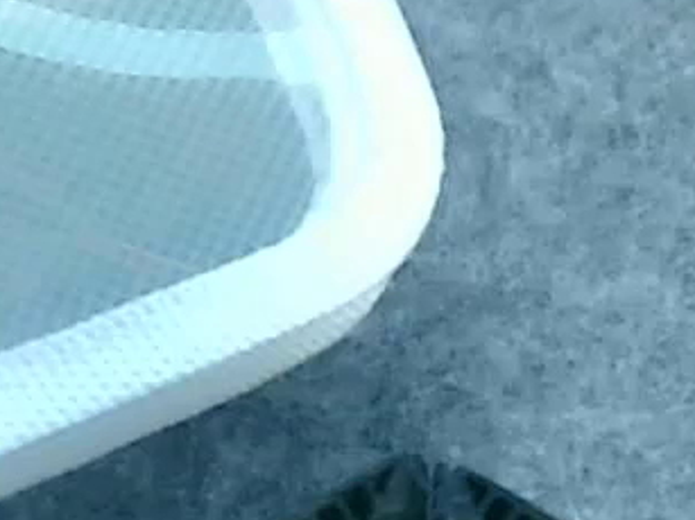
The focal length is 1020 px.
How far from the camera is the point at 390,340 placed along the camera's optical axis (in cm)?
14.0

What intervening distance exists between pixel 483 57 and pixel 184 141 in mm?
44

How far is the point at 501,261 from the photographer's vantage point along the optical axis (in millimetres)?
138

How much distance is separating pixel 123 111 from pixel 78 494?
5.4 centimetres

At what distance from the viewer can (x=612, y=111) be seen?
14.1 centimetres

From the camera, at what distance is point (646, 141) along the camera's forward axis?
5.49 inches

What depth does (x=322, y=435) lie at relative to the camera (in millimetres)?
141

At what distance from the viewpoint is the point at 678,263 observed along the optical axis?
136mm

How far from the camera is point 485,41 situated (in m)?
0.143

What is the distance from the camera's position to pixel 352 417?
0.140 metres

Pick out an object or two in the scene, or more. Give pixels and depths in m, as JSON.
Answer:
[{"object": "pouch", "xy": [26, 134], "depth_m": 0.154}]

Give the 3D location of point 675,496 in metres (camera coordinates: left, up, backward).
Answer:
(-0.044, -0.032, -0.131)

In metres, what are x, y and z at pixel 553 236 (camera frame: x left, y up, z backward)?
(-0.028, 0.003, -0.137)

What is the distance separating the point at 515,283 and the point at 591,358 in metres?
0.015

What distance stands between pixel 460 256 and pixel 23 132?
0.212 feet
